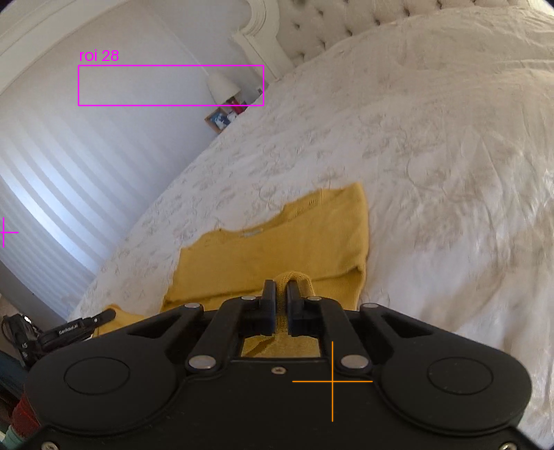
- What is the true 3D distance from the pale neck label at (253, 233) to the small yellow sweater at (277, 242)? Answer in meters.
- 0.086 m
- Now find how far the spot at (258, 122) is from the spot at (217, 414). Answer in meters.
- 1.081 m
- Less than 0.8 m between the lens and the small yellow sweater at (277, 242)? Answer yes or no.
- yes
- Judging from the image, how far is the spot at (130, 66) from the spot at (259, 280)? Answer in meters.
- 1.873 m
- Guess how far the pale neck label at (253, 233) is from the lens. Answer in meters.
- 0.475 m
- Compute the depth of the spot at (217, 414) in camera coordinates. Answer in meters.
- 0.040 m
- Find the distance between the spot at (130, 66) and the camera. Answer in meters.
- 1.335 m
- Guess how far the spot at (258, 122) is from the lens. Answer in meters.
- 1.006 m
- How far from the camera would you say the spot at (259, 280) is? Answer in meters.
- 0.366 m
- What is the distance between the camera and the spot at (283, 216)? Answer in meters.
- 0.445 m
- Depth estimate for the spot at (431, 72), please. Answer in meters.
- 0.485 m
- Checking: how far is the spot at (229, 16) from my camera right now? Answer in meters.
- 1.167 m
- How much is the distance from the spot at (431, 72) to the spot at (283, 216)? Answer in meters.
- 0.533 m
